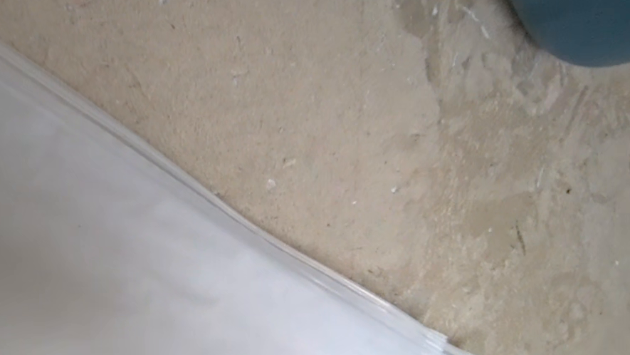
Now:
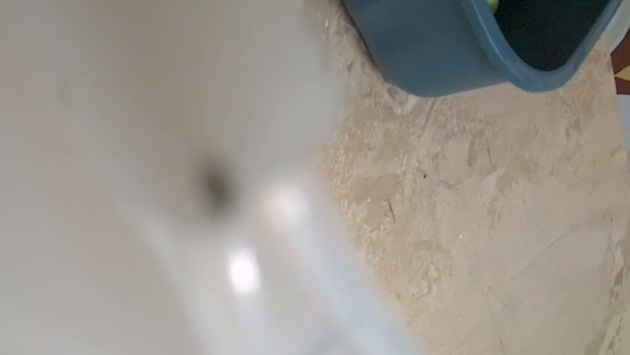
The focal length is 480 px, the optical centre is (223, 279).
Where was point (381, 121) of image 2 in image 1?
[509, 127]
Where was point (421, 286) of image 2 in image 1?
[558, 331]
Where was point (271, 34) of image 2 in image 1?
[360, 37]
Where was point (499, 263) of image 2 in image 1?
out of view
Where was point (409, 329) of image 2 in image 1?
out of view
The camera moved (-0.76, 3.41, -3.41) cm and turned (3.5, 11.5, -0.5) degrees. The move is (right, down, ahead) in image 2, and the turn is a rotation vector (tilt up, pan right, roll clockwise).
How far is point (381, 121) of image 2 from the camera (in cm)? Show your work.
Match in image 1: (509, 127)
Lens distortion: small, but non-square pixels can throw off triangulation
Depth by eye ≈ 25.9 cm
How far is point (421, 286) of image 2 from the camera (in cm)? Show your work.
Match in image 1: (558, 331)
Lens distortion: small
Without the rotation = (558, 331) rotated by (-3.5, -11.5, 0.5) degrees = (432, 356)
Disparity in y = 356 - 286 = 70 px
Pixels from centre = 356 - 279 = 77 px
Depth = (focal length · move down - pixels from centre · move ahead) / disparity = (480 · 3.41 - 77 · (-3.41)) / 70 = (1636.8 - (-262.57)) / 70 = 1899.37 / 70 = 27.1 cm
